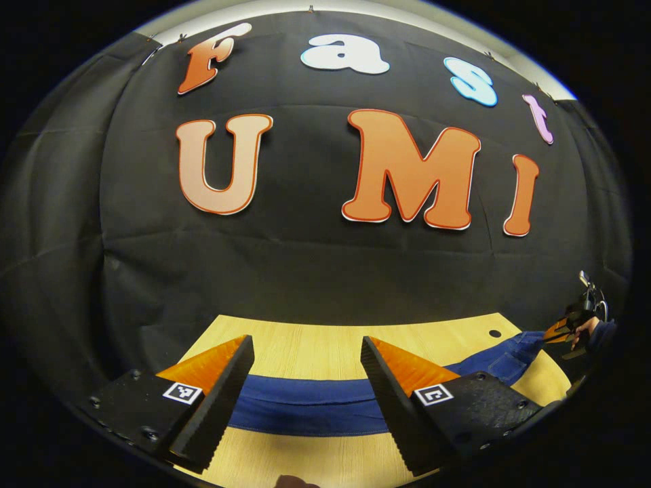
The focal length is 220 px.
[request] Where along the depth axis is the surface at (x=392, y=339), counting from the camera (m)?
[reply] 0.611 m
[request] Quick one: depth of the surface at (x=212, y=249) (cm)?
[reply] 52.7 cm
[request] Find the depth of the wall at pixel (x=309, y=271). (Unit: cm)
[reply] 55.9 cm
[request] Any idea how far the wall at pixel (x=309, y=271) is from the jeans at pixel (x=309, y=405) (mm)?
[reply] 378 mm
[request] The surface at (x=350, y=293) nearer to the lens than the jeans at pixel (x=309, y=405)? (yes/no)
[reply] no
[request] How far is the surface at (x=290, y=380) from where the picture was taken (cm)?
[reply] 41.3 cm
